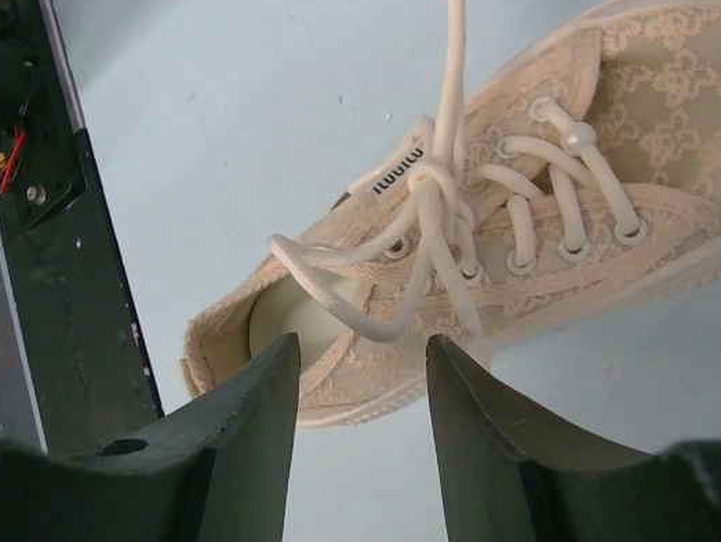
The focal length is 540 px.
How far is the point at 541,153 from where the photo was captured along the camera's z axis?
162 mm

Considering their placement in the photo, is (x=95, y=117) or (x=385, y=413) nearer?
(x=385, y=413)

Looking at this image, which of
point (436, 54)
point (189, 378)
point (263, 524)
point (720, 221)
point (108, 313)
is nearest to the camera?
point (263, 524)

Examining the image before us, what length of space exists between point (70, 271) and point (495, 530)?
373 mm

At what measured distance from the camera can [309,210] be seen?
27.5 centimetres

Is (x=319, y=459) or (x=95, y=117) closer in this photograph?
(x=319, y=459)

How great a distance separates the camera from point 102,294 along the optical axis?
0.354 m

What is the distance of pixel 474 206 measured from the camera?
168mm

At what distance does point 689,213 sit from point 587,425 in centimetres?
9.6

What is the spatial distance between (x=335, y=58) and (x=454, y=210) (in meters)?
0.146

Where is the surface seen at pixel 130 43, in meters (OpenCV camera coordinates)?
(-0.147, -0.145, 0.346)

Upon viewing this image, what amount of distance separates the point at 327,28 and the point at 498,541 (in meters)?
0.257

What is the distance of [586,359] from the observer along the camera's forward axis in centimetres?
20.7

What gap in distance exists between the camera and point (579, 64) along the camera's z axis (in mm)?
163

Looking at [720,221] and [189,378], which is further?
[189,378]

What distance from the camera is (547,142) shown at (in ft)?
0.529

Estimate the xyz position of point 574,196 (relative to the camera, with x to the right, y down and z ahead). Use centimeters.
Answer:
(6.2, -2.2, 15.7)

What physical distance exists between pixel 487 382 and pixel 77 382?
34.6 centimetres

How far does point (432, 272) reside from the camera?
0.164m

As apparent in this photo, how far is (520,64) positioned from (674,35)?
4.4 centimetres

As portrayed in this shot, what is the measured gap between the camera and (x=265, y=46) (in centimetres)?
29.0

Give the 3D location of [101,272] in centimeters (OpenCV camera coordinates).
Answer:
(-17.1, 0.1, 35.5)

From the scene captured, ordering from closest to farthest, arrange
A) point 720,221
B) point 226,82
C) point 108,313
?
point 720,221 → point 226,82 → point 108,313
